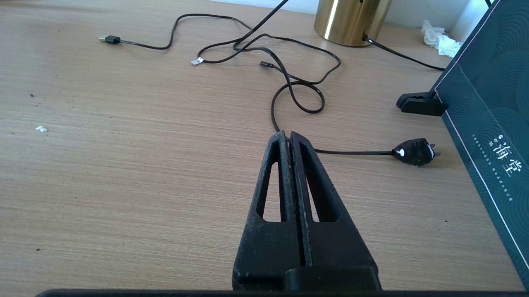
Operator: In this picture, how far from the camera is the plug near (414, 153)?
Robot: The plug near (414, 153) sits about 0.299 m away.
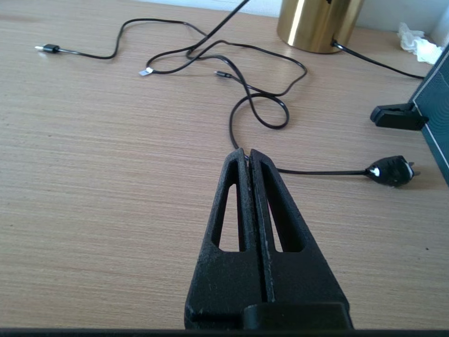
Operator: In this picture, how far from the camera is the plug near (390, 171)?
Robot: The plug near (390, 171) sits about 0.301 m away.
